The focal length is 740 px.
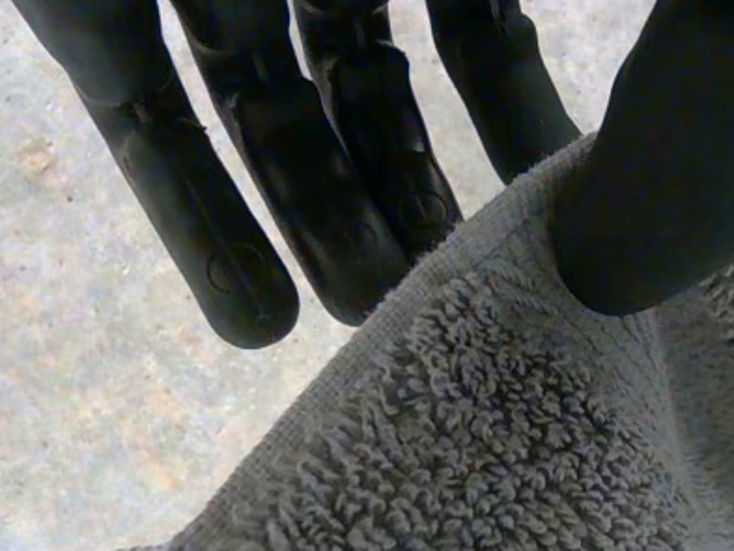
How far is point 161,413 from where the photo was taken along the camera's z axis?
24.77 inches

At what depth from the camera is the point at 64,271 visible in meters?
0.614

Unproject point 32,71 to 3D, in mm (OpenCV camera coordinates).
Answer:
(-257, -156, 611)

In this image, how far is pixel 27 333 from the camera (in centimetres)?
60.7

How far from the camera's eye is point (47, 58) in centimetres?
61.4

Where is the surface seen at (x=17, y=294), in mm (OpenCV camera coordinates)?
(-272, 16, 606)

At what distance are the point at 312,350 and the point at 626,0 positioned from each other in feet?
1.544

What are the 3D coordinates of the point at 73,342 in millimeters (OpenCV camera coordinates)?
(-234, 55, 615)

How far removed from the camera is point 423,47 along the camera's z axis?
0.687 metres

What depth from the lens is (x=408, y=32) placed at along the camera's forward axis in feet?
2.244

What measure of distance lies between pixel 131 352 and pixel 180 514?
14.5 centimetres

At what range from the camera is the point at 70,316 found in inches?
24.18

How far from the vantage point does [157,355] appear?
0.630m

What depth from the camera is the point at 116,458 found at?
2.035 ft
